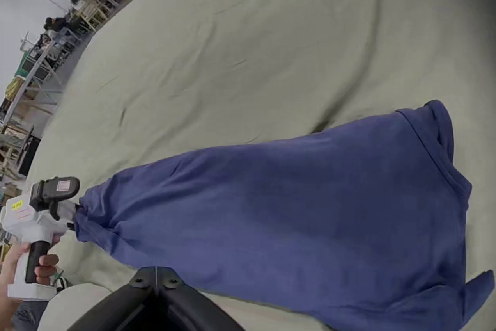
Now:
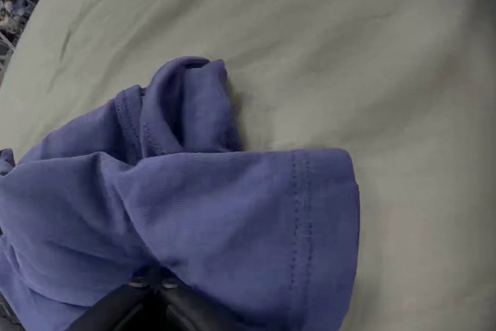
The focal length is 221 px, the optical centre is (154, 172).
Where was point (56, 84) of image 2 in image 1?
[118, 142]
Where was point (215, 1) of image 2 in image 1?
[197, 125]
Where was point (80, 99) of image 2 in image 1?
[135, 156]
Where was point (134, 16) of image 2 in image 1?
[165, 119]
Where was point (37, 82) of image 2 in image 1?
[100, 133]
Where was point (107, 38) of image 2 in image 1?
[150, 126]
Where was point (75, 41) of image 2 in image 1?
[130, 117]
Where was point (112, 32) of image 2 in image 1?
[153, 123]
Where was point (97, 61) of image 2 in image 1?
[145, 139]
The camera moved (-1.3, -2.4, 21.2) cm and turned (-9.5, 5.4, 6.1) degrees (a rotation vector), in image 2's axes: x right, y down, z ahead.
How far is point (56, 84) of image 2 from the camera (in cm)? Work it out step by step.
Match in image 1: (118, 142)
Lens distortion: too large to triangulate
Estimated depth ≈ 24.7 cm
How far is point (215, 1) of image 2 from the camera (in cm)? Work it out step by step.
Match in image 1: (197, 125)
Lens distortion: too large to triangulate
Estimated depth ≈ 11.0 cm
